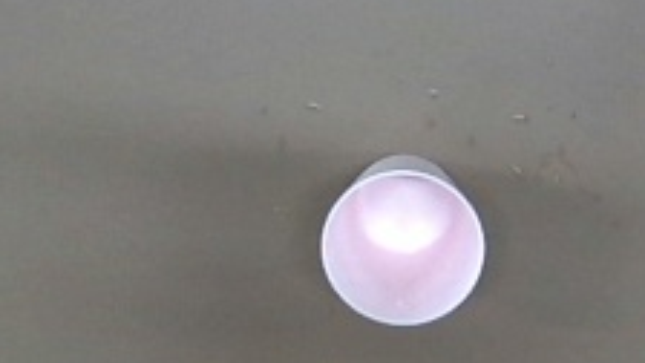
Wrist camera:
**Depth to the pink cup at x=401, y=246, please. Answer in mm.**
611 millimeters

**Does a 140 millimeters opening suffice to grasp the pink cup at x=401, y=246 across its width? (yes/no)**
Yes

